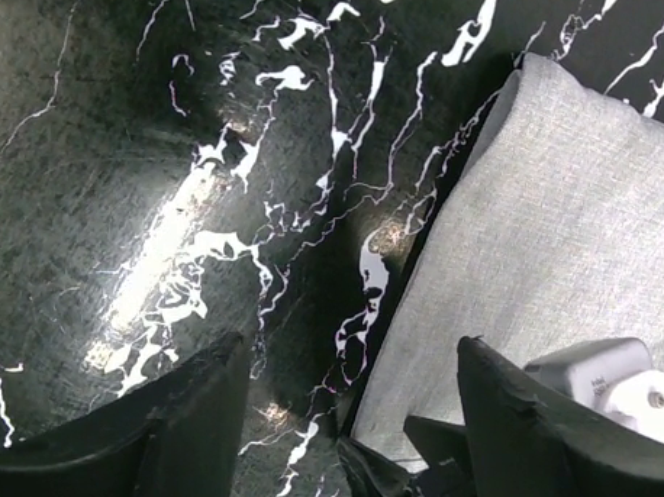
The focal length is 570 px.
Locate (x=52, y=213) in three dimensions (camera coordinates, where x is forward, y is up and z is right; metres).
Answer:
(0.225, 0.013, -0.108)

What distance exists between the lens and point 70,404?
255 mm

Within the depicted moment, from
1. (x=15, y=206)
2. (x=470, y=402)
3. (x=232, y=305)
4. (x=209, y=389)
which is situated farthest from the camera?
(x=232, y=305)

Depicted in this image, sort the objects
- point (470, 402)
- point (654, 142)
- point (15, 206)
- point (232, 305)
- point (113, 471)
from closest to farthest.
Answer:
point (113, 471) → point (470, 402) → point (15, 206) → point (232, 305) → point (654, 142)

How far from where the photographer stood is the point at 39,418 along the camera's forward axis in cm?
25.3

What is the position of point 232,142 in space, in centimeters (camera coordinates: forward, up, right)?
(24.0, 4.4, -4.1)

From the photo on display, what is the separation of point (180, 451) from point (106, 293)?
172 millimetres

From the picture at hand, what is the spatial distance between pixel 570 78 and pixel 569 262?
11.4 cm

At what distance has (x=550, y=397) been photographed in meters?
0.098

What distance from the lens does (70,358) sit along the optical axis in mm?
248

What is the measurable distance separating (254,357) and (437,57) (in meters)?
0.167

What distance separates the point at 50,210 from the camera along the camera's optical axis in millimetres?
224

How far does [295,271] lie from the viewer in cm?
27.2

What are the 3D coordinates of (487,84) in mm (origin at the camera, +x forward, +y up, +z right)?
(273, 79, 76)

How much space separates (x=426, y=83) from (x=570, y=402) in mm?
195

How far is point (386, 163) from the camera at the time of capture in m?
0.269

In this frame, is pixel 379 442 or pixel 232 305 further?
pixel 379 442

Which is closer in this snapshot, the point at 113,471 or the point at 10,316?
the point at 113,471

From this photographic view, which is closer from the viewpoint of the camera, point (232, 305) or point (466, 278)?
point (232, 305)

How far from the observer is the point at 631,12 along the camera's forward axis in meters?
0.288

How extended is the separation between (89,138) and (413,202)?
0.147 meters

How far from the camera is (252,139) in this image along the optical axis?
243 mm

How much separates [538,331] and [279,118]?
21.3 cm
